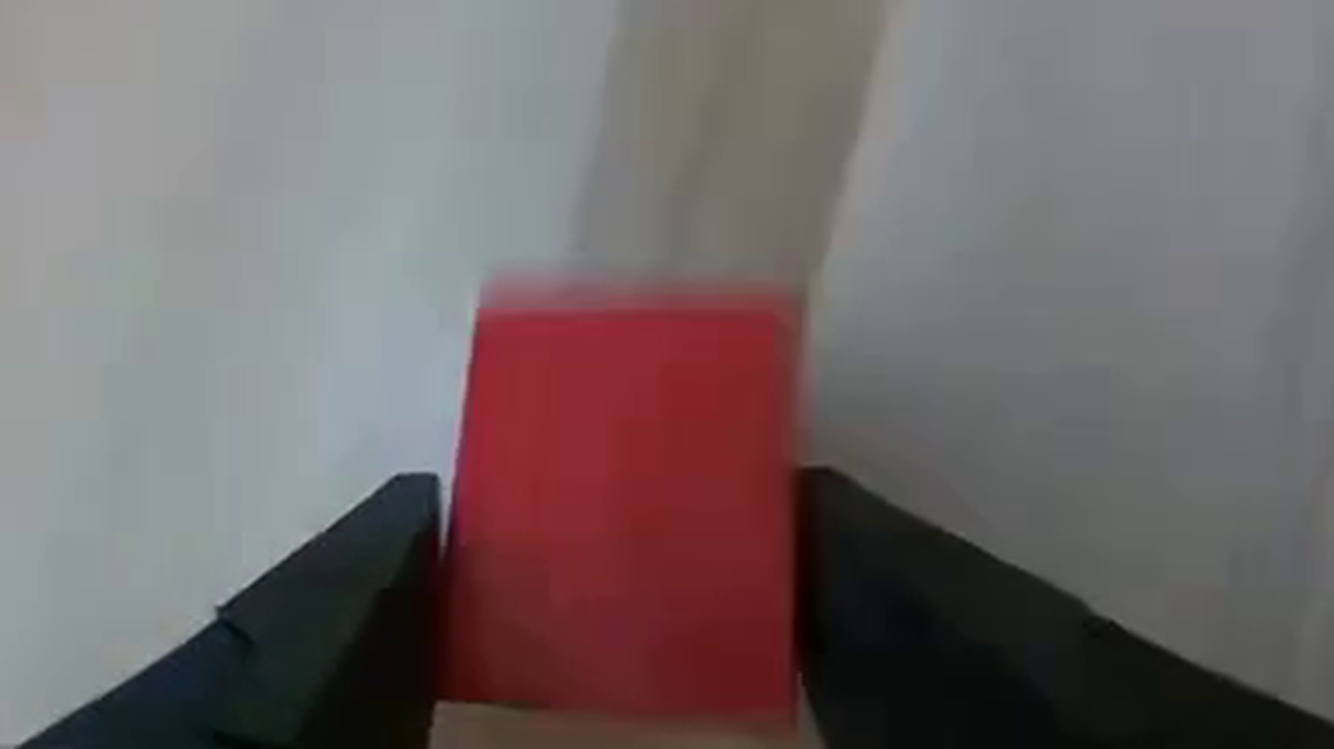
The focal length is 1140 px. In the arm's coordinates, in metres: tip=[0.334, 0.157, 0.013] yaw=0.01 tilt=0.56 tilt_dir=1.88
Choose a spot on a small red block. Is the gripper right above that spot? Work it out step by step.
Small red block: at (624, 442)
Going straight down, the gripper lands at: (608, 528)
Gap right in the image ≈ 0.002 m
Gap up in the image ≈ 0.008 m
Image right, in the arm's axes = (cos(yaw), sin(yaw)) = (cos(0.01), sin(0.01)) = (1.000, 0.010)
Image up, in the arm's axes = (-sin(yaw), cos(yaw)) = (-0.010, 1.000)
Move = gap right × image right + gap up × image up = 0.002 × (1.000, 0.010) + 0.008 × (-0.010, 1.000) = (0.002, 0.008) m
New position = tip + move = (0.334, 0.157) + (0.002, 0.008) = (0.336, 0.165) m
Distance to move = √(0.002² + 0.008²) = 0.008 m
Lined up (within 0.02 m)? 0.008 < 0.02, so yes
